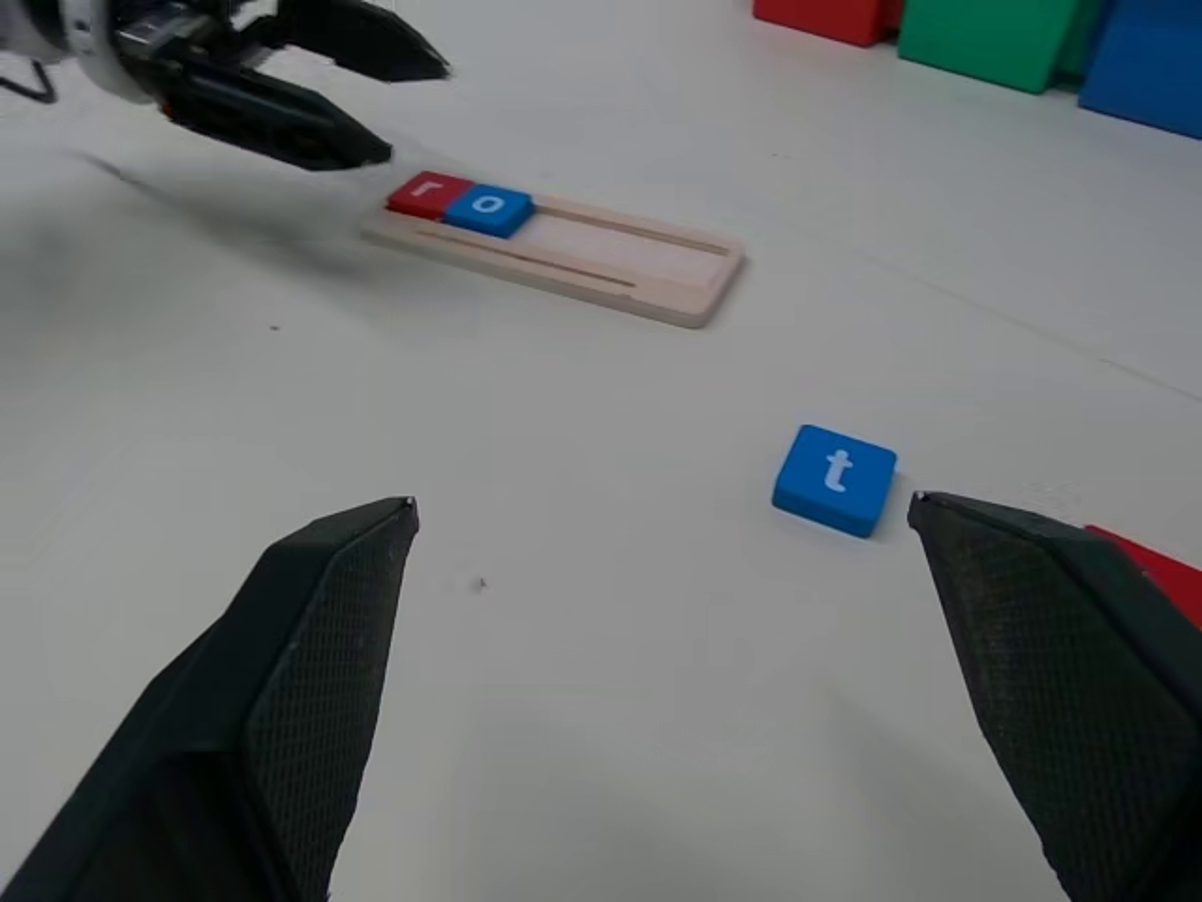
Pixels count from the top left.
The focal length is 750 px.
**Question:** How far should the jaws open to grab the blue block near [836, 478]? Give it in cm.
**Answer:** That'd be about 3.0 centimeters.

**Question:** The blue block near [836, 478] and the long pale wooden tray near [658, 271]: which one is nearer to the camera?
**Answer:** Pretty sure it's the blue block.

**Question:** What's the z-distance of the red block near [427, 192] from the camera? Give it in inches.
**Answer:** I'd say 13.4 inches.

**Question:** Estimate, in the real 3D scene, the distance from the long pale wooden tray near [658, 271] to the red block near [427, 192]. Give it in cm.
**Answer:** Estimated: 11.6 centimeters.

